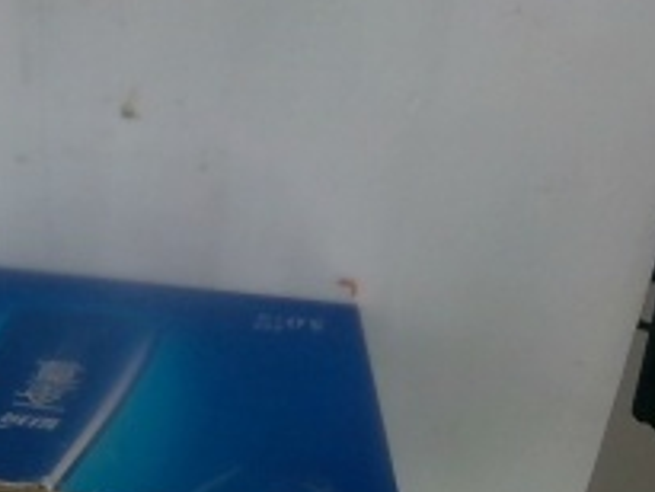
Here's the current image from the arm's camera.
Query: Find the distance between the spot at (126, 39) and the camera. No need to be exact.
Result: 30 centimeters.
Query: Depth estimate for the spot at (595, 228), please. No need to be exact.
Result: 35 centimeters.
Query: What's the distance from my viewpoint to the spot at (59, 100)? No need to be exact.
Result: 31 centimeters.
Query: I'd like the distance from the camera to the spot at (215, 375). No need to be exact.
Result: 27 centimeters.
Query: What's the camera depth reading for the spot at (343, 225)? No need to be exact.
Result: 34 centimeters.
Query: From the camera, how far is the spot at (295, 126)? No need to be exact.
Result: 32 centimeters.
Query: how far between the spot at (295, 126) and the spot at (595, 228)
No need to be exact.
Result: 15 centimeters.
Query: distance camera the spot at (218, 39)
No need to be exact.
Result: 31 centimeters.
